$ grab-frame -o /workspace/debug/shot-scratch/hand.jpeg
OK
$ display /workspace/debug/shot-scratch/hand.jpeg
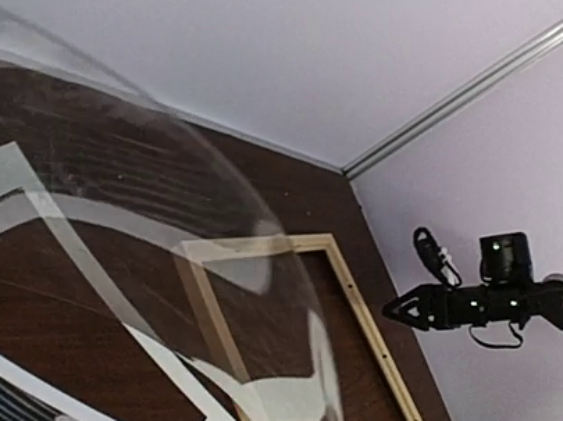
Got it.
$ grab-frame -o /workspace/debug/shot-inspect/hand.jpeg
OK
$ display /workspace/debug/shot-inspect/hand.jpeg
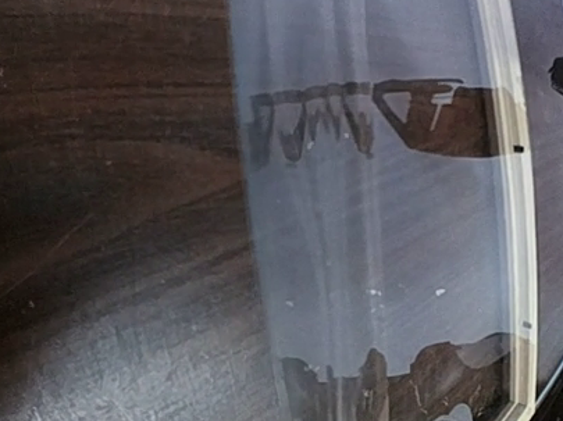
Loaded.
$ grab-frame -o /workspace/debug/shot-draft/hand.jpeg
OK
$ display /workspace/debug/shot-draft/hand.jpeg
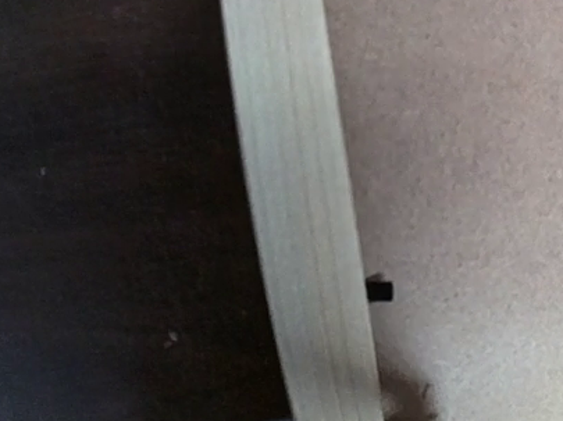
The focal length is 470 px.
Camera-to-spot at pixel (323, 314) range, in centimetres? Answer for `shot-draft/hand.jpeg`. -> about 9 cm
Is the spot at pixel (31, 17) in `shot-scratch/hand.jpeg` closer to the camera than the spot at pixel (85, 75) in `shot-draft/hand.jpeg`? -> no
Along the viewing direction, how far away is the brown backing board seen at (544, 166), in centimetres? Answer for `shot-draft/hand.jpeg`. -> about 10 cm
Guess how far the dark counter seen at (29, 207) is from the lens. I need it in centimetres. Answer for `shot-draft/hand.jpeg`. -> about 10 cm
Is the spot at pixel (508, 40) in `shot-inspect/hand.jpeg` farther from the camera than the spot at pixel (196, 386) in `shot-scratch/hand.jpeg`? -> no
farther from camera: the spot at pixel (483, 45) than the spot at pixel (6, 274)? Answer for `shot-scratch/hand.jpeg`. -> yes
